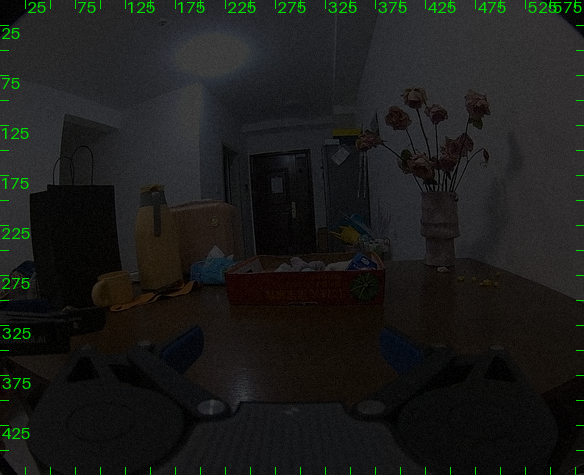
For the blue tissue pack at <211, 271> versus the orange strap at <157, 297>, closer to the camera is the orange strap.
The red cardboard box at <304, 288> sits 0.53 metres from the camera.
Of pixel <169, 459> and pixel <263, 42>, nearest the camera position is pixel <169, 459>.
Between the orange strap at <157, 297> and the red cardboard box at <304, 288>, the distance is 0.39 metres.
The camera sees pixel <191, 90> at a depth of 2.76 metres.
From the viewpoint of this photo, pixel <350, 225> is 3.05 metres away.
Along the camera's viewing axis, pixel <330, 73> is 2.84 metres out.
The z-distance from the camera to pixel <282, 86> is 3.17 metres.
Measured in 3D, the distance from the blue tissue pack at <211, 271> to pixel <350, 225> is 2.52 metres.
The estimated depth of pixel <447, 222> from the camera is 0.74 metres.
